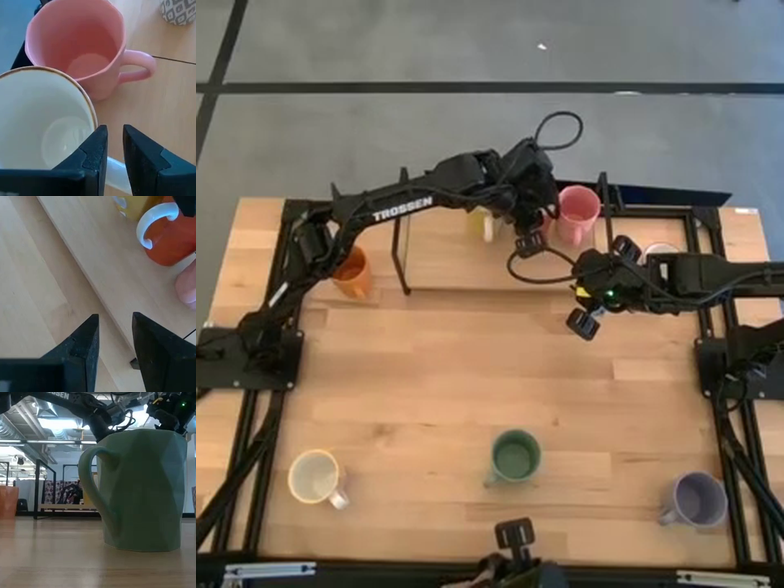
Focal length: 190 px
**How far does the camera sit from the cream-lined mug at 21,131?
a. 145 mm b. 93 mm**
a. 145 mm

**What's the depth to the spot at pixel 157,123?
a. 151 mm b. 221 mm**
b. 221 mm

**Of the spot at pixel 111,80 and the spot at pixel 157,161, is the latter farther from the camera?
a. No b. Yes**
a. No

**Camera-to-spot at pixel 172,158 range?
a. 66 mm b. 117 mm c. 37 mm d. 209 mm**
a. 66 mm

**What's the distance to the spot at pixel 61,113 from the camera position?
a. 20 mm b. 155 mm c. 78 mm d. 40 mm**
b. 155 mm

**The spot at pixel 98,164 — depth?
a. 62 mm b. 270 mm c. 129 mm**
a. 62 mm

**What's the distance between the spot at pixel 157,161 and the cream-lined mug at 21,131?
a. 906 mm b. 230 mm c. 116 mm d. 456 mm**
c. 116 mm

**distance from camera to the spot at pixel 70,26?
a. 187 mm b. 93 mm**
a. 187 mm

